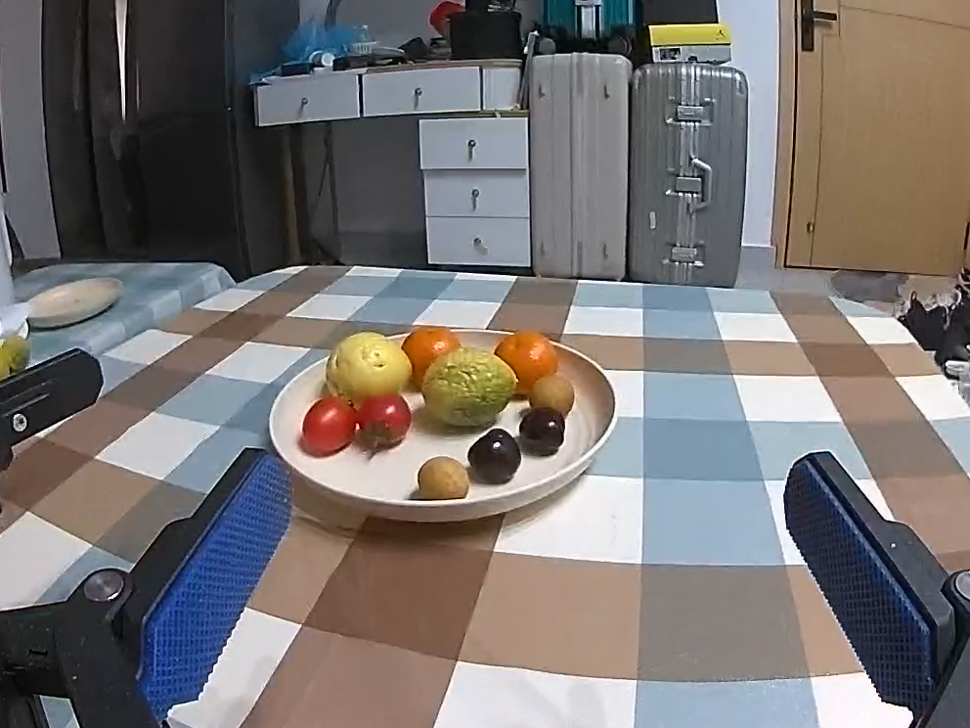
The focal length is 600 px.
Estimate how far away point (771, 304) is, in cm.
54.5
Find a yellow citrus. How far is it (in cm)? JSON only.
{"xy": [369, 363], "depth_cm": 34.0}
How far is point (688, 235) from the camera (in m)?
1.76
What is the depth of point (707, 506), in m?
0.28
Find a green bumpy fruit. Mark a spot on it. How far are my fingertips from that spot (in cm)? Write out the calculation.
Where the fingertips would meet: at (543, 458), depth ≈ 12.9 cm
Green bumpy fruit: at (469, 386), depth ≈ 32.4 cm
Ahead = object depth - fingertip depth = 32.4 - 12.9 = 19.5 cm
Right of the fingertips ≈ -3.8 cm
Down from the fingertips ≈ 1.4 cm
Total distance = √(ahead² + right² + down²) = √(19.5² + (-3.8)² + 1.4²) = 19.9 cm
